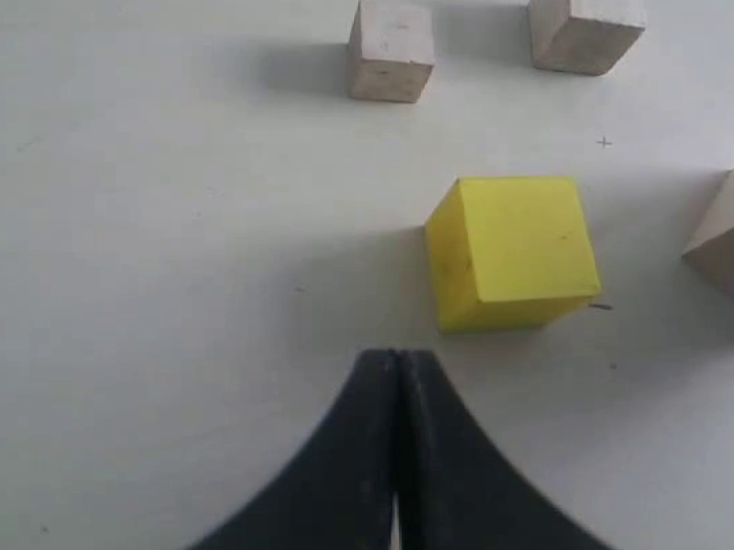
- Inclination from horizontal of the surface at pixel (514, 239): 1°
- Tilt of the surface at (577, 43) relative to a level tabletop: 89°
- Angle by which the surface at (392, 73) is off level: 90°
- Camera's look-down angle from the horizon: 69°
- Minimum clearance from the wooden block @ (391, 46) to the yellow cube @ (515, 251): 77mm
